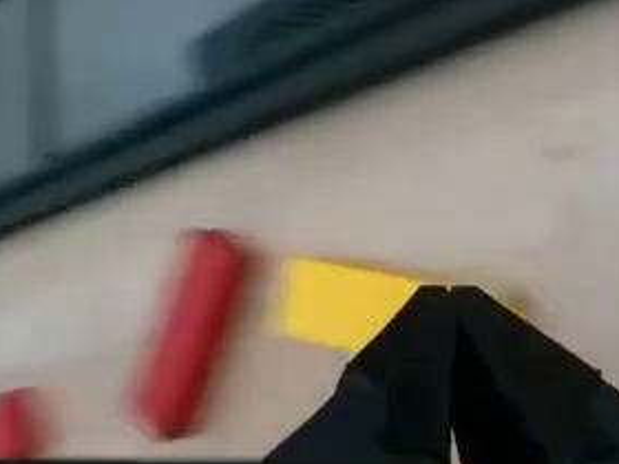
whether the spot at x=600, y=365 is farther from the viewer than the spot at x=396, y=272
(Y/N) N
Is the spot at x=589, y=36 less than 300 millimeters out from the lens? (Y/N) Y
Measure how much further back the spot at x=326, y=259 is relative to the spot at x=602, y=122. approximately 58 millimeters
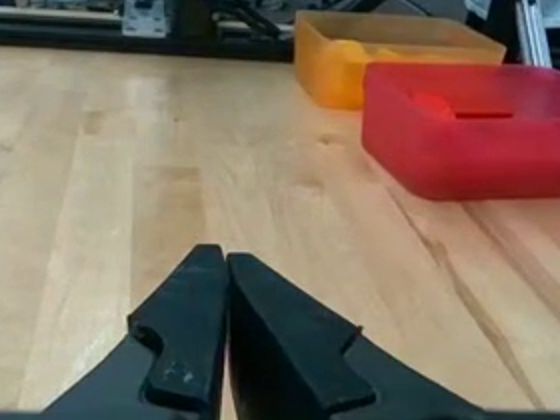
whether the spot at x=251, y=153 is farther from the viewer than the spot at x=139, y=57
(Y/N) N
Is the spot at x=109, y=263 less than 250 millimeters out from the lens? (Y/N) N
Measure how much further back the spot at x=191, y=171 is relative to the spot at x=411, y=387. approximately 422 millimeters
